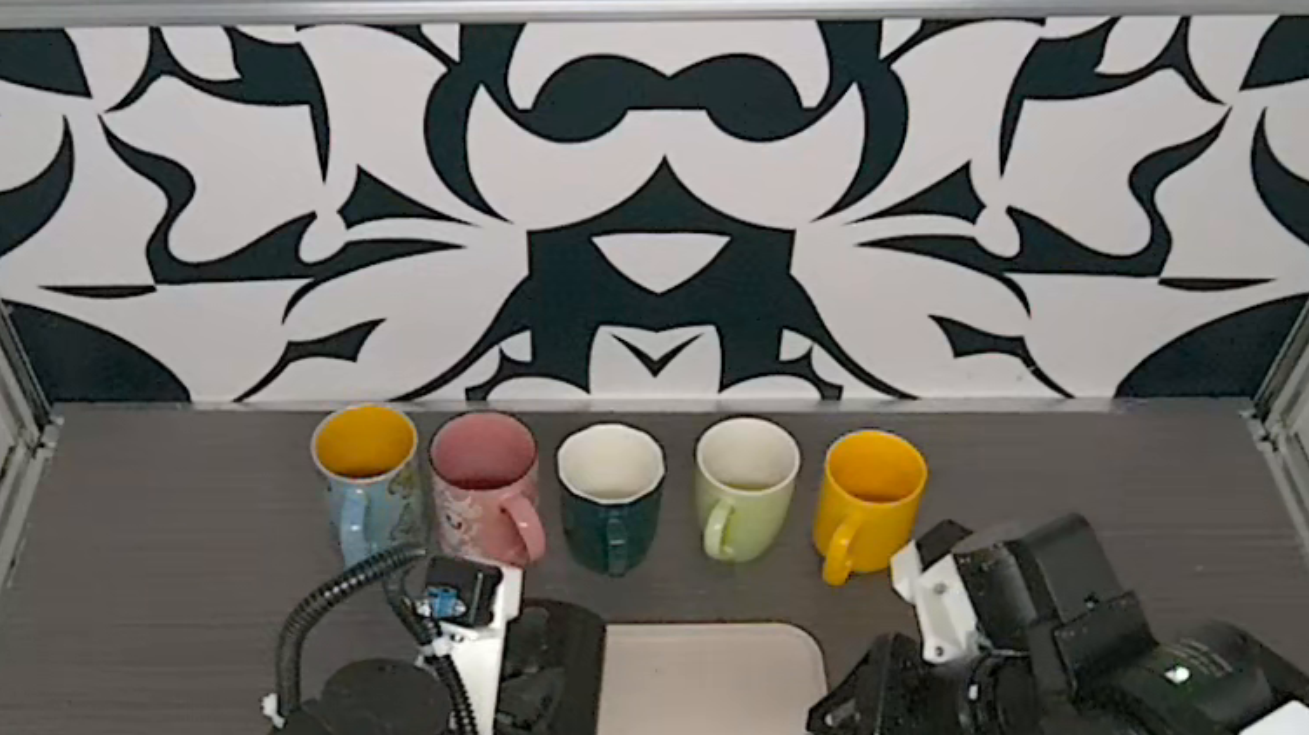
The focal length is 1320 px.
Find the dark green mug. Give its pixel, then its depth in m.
(609, 478), 1.089 m
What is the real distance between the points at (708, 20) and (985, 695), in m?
0.57
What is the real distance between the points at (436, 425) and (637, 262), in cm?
24.8
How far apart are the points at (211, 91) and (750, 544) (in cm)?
55.7
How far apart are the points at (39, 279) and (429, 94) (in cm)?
39.1
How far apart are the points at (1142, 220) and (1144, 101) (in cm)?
12.7
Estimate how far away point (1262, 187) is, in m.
1.11
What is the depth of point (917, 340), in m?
1.22
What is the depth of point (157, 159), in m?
1.08
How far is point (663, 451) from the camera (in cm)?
105.6
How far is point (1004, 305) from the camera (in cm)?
119.7
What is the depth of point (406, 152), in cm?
107.9
